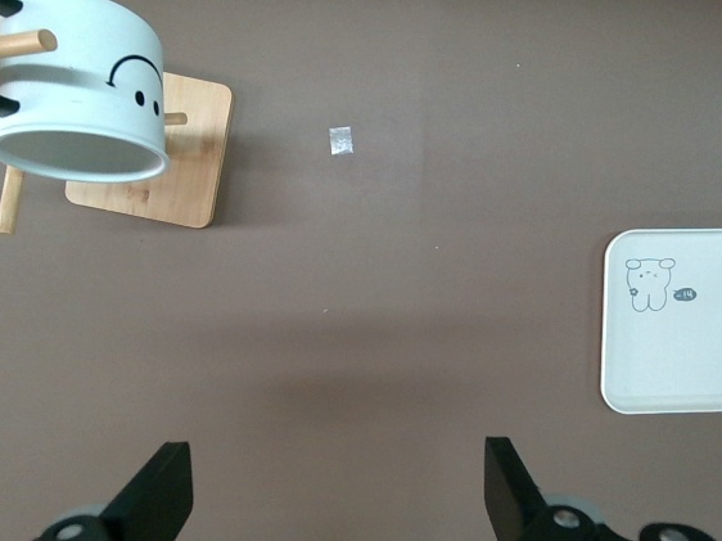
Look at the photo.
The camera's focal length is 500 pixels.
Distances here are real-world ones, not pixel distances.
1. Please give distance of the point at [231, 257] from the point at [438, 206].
approx. 24.3cm
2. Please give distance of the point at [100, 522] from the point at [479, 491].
approx. 56.8cm
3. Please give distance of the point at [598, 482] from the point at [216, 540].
approx. 46.8cm
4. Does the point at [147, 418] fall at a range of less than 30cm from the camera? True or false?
false
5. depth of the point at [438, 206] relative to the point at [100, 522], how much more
approx. 45.5cm
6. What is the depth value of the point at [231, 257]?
approx. 57.1cm
